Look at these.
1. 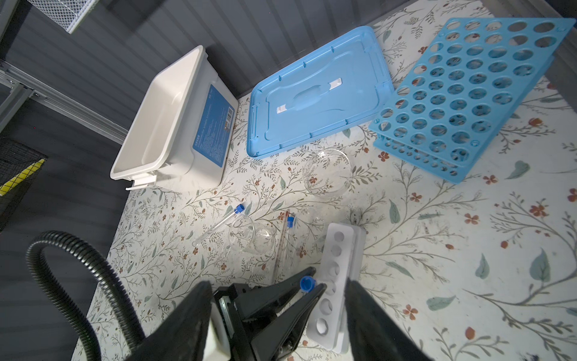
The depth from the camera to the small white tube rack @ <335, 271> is 268 mm.
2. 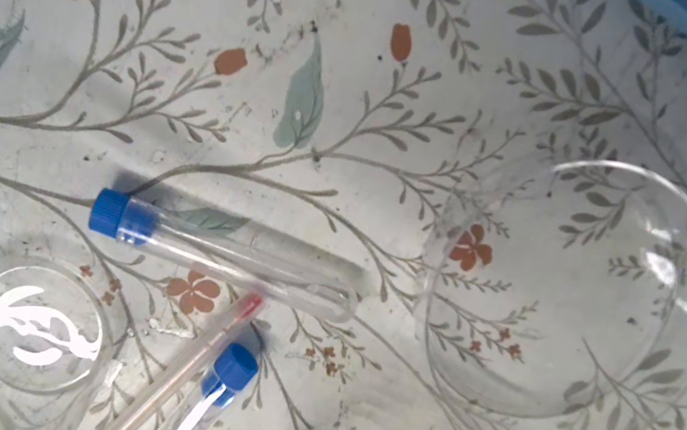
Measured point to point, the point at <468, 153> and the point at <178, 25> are 94 mm apart.
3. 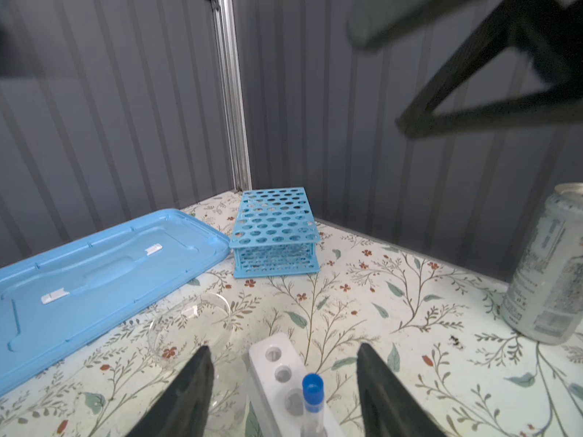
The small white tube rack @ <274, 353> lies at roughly 217 mm from the camera.
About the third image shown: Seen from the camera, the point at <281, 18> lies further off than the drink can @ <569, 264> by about 271 mm.
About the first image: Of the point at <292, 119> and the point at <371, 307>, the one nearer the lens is the point at <371, 307>.
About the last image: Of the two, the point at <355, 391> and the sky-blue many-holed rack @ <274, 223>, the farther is the sky-blue many-holed rack @ <274, 223>.
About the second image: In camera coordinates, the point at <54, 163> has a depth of 156 mm.
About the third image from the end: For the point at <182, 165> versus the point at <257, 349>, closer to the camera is the point at <257, 349>.
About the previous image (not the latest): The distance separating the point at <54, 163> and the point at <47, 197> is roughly 11 mm.
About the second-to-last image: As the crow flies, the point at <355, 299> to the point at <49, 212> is 100 mm.
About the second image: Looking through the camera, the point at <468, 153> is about 170 mm away.
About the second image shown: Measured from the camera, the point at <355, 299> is 175 mm away.
